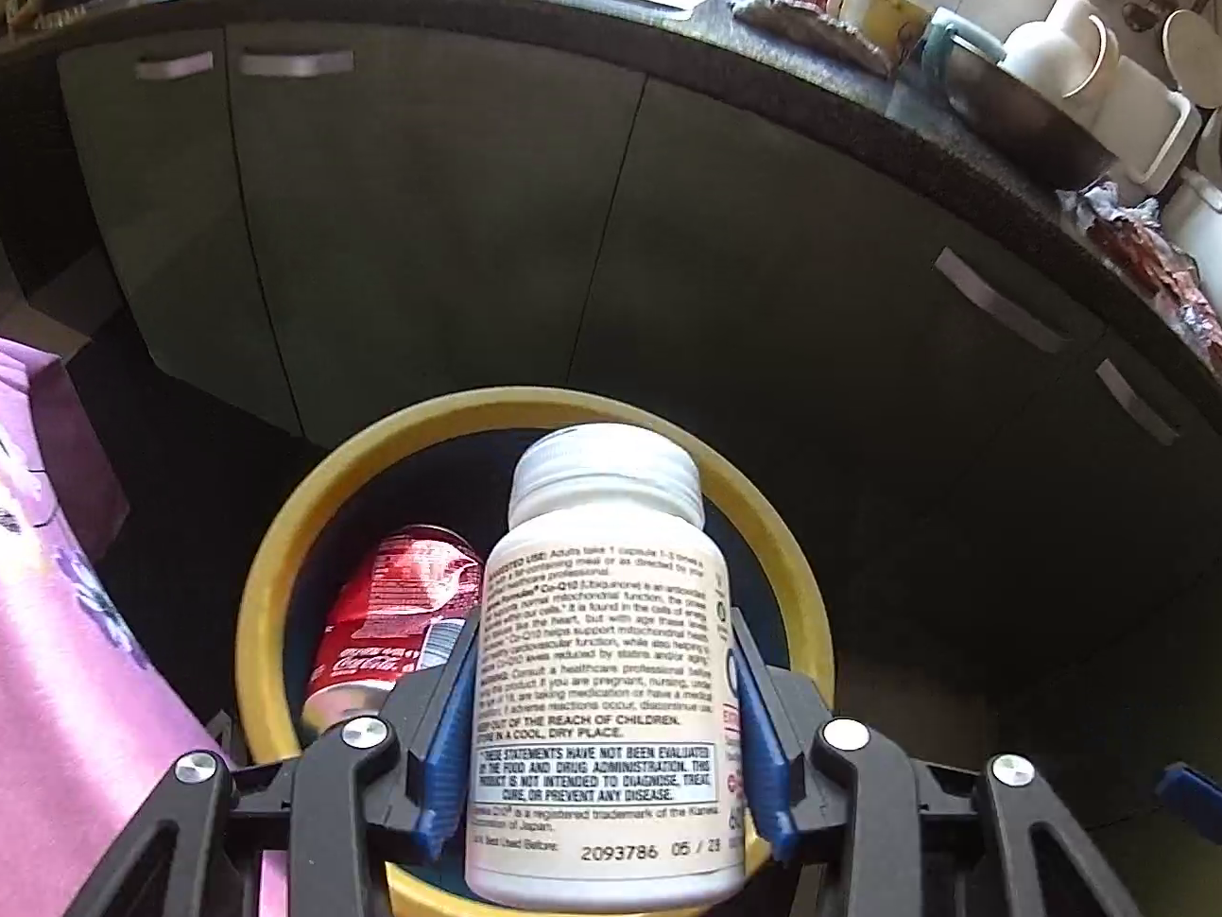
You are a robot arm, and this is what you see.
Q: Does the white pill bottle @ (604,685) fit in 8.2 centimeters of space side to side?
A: yes
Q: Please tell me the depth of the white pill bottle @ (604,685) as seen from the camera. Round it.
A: 8 centimeters
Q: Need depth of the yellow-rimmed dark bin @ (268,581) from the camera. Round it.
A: 18 centimeters
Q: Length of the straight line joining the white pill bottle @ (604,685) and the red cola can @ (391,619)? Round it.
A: 15 centimeters
